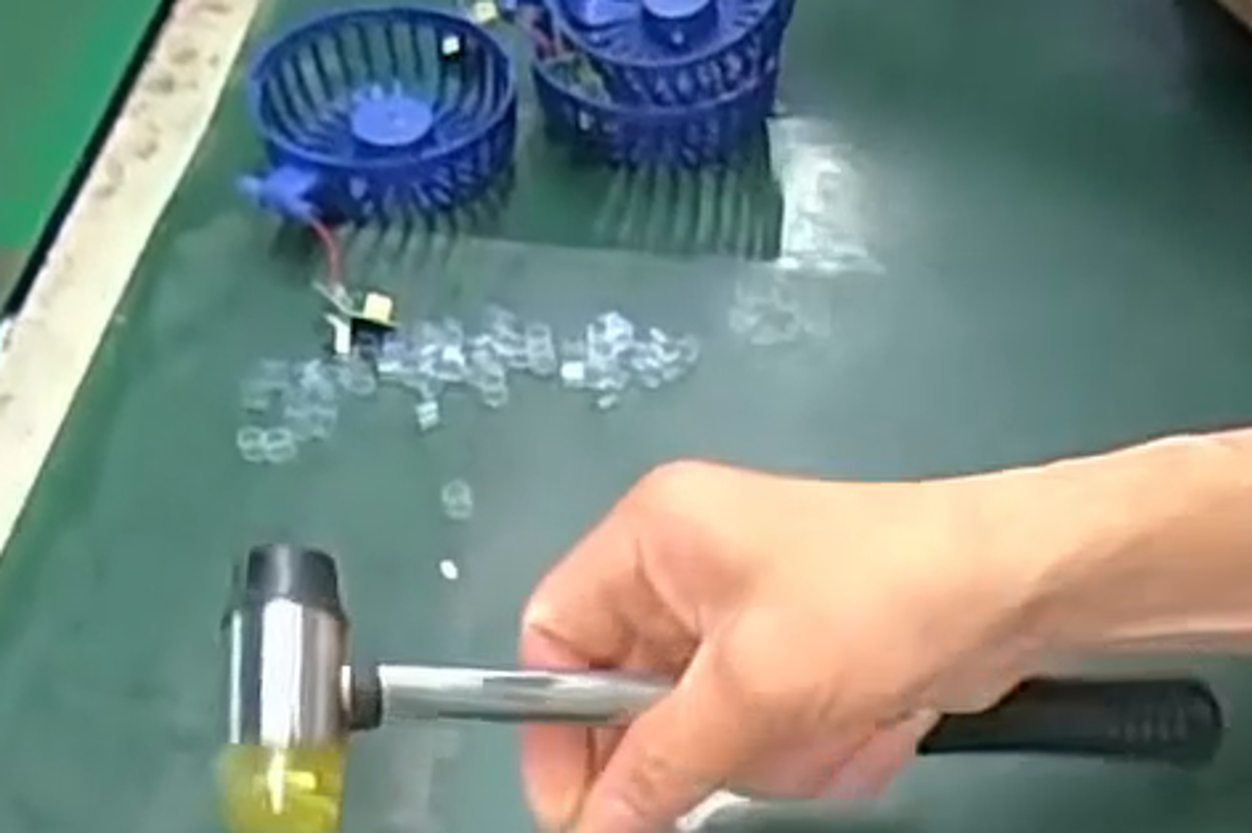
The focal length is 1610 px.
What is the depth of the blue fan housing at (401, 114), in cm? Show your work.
Edges: (251, 114), (519, 114)
True size ≈ 9.4 cm
Apparent size = 519 - 251 = 268 px
Depth = focal length * true size / apparent size = 1610 * 9.4 / 268 = 56.5 cm
